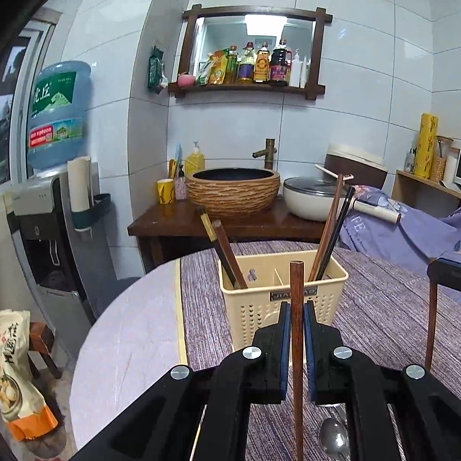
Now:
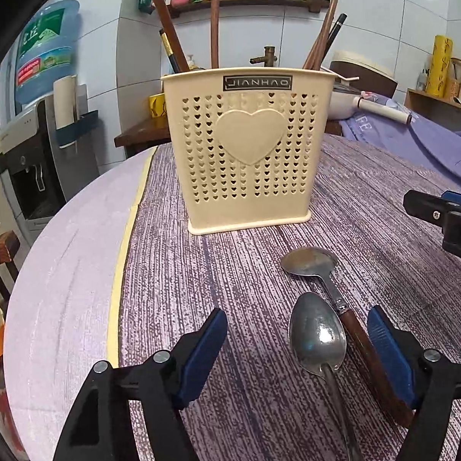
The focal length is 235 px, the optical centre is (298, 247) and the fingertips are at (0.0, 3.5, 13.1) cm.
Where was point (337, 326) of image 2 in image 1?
[346, 436]
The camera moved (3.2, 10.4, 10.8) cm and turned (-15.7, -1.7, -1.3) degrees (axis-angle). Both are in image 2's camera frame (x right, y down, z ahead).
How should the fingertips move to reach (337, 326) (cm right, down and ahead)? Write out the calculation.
In image 1: (346, 436)
Lens distortion: too large to triangulate
Estimated depth ≈ 14.1 cm
Right of the camera ≈ 2.5 cm
Down from the camera ≈ 5.0 cm
Offset = (right, down, depth) - fingertips = (2.5, 5.0, 14.1) - (0.0, 3.5, 13.1) = (2.5, 1.5, 1.0) cm
Is that point where the fingertips would close? maybe
